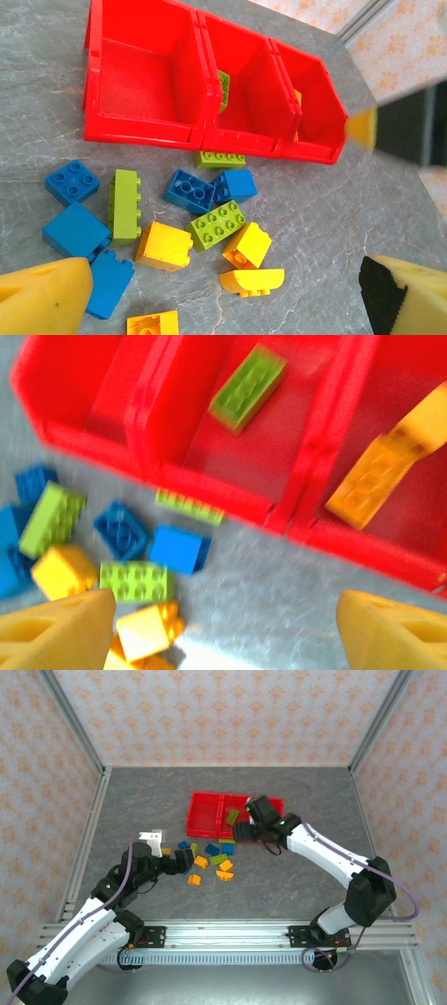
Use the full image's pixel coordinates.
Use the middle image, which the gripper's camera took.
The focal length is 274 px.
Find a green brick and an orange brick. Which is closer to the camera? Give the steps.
Green brick: pixel (248, 386), depth ≈ 23.2 cm
Orange brick: pixel (367, 485), depth ≈ 20.1 cm
Compare the depths: 20.1 < 23.2
Answer: orange brick
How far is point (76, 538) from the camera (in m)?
0.272
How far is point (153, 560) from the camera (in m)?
0.221
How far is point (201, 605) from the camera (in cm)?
24.0
